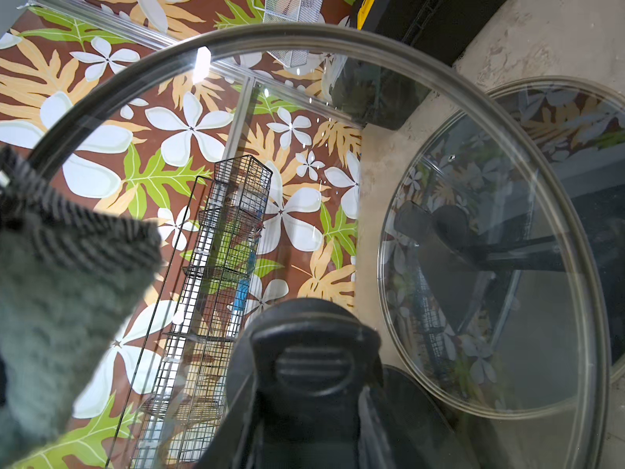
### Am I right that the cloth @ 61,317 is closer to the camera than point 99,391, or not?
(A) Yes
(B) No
(A)

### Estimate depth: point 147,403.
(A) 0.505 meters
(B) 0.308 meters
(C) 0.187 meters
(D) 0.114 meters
(A)

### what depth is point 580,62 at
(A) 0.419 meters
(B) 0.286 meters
(B)

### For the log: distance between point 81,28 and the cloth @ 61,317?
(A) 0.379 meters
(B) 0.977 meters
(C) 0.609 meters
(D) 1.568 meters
(B)

